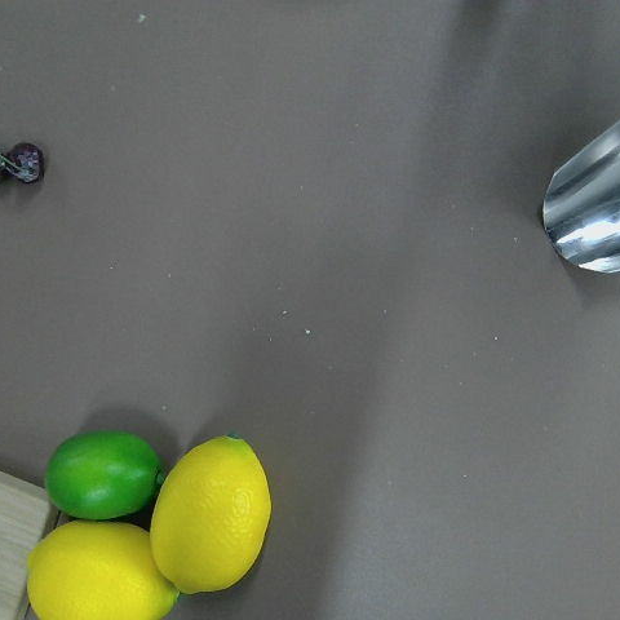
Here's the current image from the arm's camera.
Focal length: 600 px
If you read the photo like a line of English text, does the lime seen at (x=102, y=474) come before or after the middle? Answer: before
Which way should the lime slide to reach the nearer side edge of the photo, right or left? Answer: left
